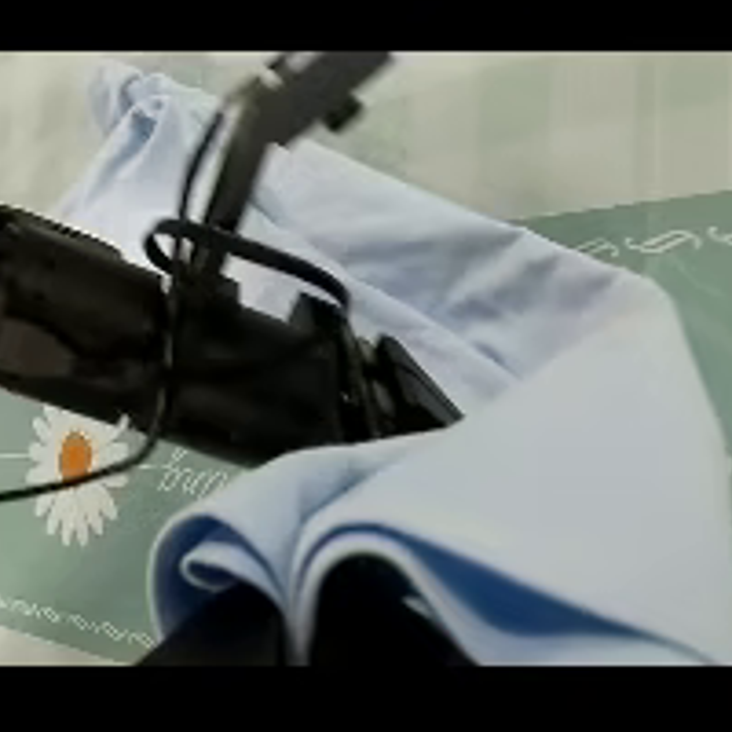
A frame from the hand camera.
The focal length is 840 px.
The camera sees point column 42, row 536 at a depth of 0.613 metres.
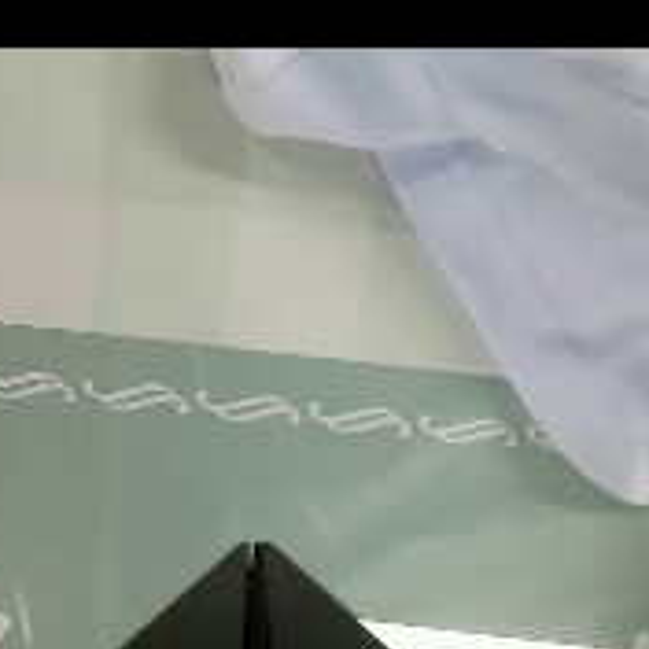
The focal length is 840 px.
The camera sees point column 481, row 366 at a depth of 0.279 metres.
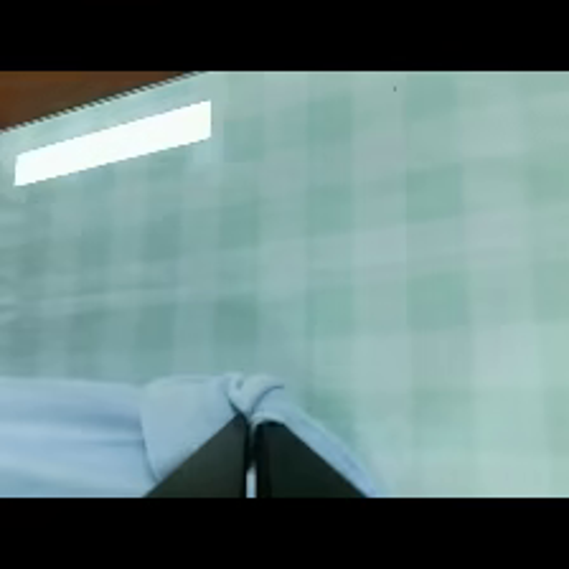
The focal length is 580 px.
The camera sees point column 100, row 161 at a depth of 0.574 metres.
